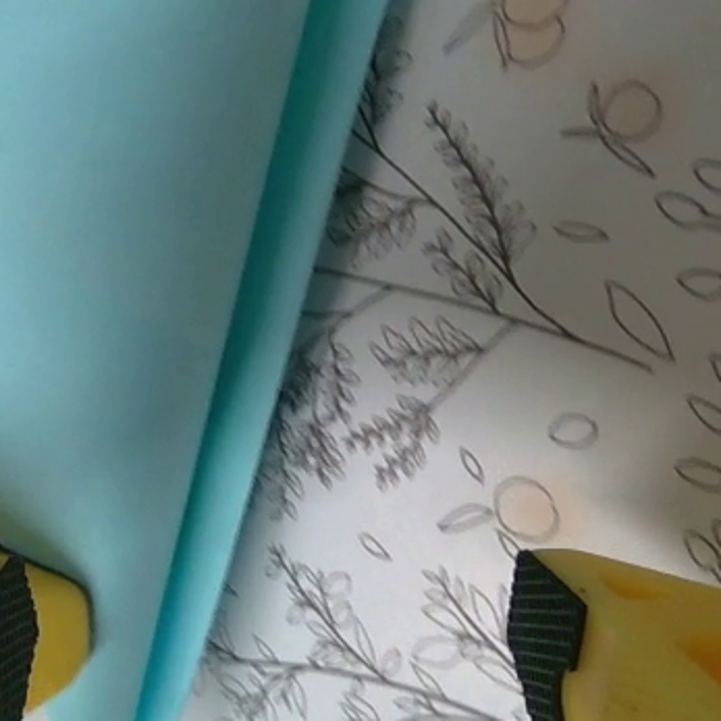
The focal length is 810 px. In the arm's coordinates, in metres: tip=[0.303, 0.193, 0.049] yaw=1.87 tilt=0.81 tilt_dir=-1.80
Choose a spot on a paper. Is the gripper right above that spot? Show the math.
Paper: at (152, 198)
Where the gripper would land: (442, 505)
Offset right in the image ≈ -0.023 m
Offset up in the image ≈ 0.046 m
Image right, in the arm's axes = (cos(yaw), sin(yaw)) = (cos(1.87), sin(1.87)) = (-0.295, 0.956)
Image up, in the arm's axes = (-sin(yaw), cos(yaw)) = (-0.956, -0.295)
Move = offset right * image right + offset up * image up = -0.023 * (-0.295, 0.956) + 0.046 * (-0.956, -0.295) = (-0.037, -0.036) m
Goal = tip + move = (0.303, 0.193) + (-0.037, -0.036) = (0.266, 0.157) m
Length of the move = sqrt((-0.037)^2 + (-0.036)^2) = 0.052 m
Lined up (within 0.02 m)? 0.052 >= 0.02, so no
